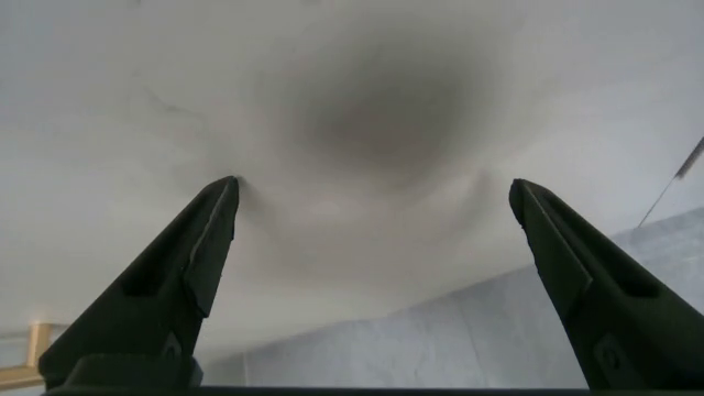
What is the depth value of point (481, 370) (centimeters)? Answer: Point (481, 370) sits about 61.4 centimeters away.
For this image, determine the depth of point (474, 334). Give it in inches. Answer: About 24.9 inches from the camera.
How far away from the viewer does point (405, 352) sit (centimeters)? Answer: Depth: 69.1 centimeters.
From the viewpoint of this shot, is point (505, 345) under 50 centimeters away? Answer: no
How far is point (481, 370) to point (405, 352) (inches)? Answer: Straight line: 5.6 inches.
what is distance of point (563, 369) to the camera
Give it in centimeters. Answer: Point (563, 369) sits about 55.1 centimeters away.
